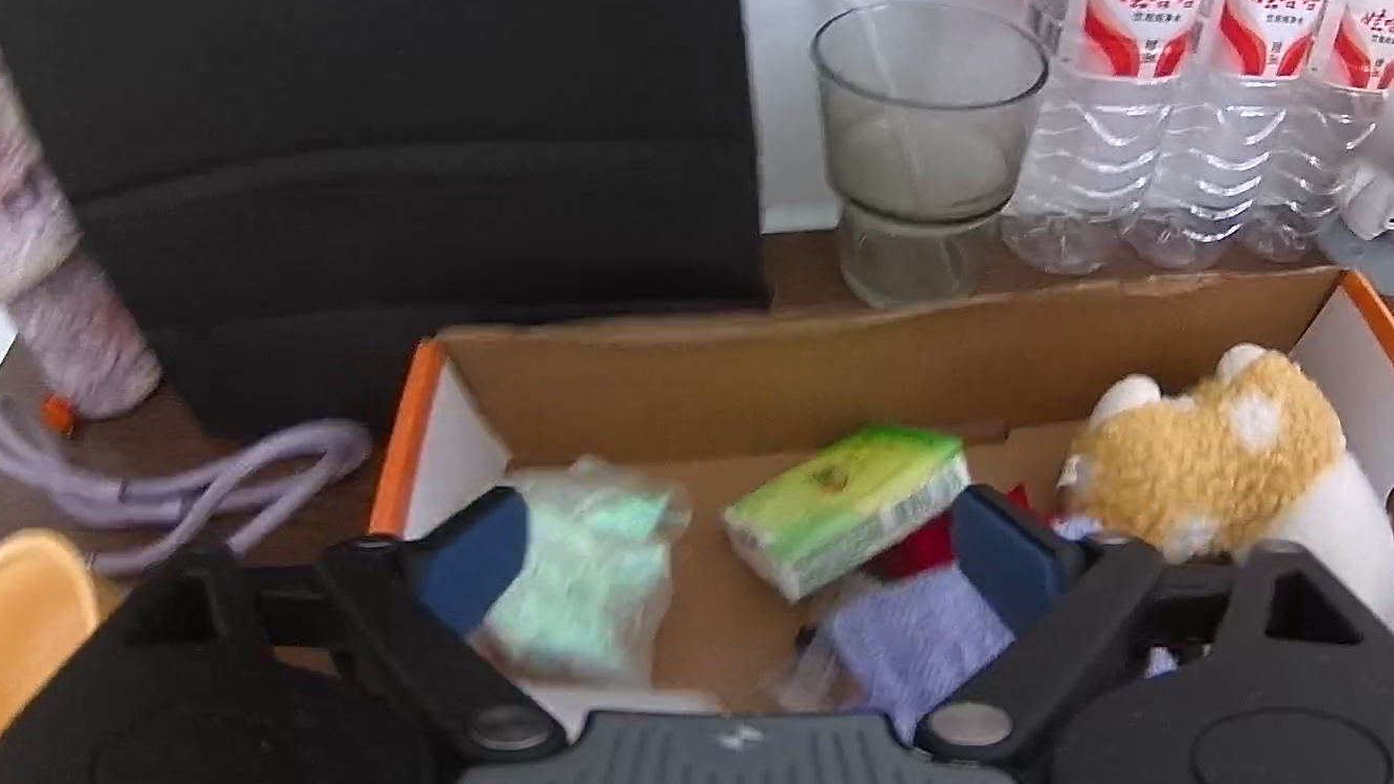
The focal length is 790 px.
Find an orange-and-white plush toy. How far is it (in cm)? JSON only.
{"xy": [1232, 463], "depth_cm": 20.5}
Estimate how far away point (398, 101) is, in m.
0.196
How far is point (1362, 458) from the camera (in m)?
0.220
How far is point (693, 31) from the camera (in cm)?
18.1
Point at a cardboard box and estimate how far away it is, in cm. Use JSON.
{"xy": [710, 406], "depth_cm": 25.5}
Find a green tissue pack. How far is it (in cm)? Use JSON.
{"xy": [875, 486], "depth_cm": 22.7}
